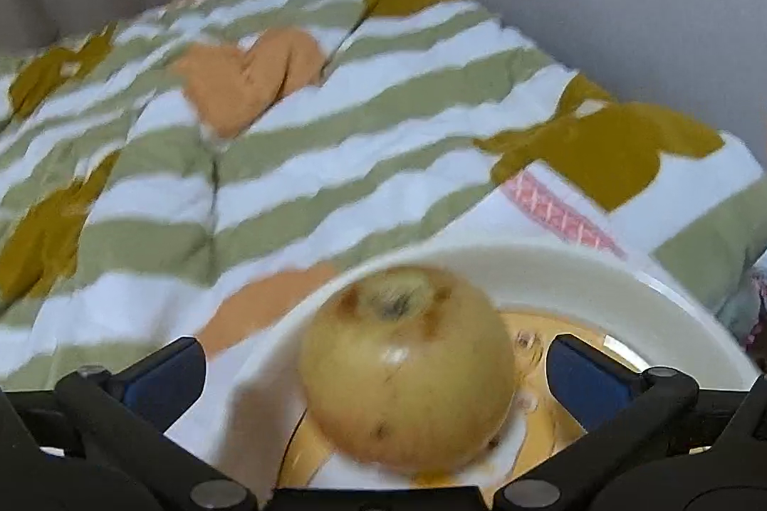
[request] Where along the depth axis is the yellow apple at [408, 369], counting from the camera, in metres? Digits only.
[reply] 0.146
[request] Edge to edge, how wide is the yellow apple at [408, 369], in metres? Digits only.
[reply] 0.069
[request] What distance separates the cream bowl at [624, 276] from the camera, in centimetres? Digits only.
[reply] 19.6
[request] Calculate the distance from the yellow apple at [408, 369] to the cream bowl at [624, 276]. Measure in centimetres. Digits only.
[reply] 10.4
